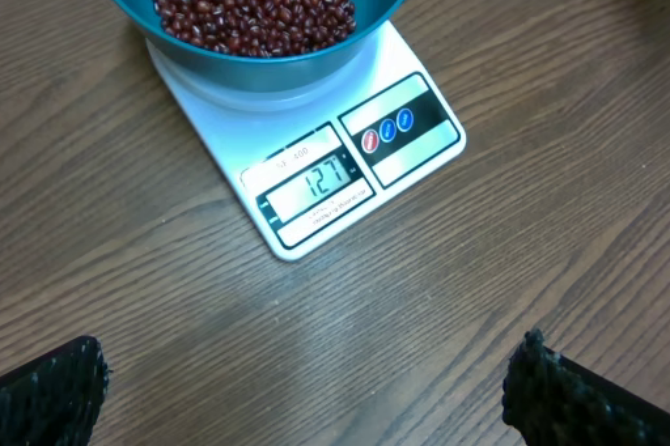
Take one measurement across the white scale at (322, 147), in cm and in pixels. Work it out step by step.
True span ≈ 15.0 cm
Edges: (214, 157), (402, 38)
Apparent span = √((402 − 214)² + (157 − 38)²) = 222 px
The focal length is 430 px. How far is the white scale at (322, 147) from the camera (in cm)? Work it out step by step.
Depth = focal length × true span ÷ apparent span = 430 × 15.0 ÷ 222 = 29.1 cm
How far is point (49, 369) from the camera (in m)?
0.077
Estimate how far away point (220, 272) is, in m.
0.263
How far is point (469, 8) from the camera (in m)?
0.329
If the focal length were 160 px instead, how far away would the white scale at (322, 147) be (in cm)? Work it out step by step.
Depth = focal length × true span ÷ apparent span = 160 × 15.0 ÷ 222 = 10.8 cm
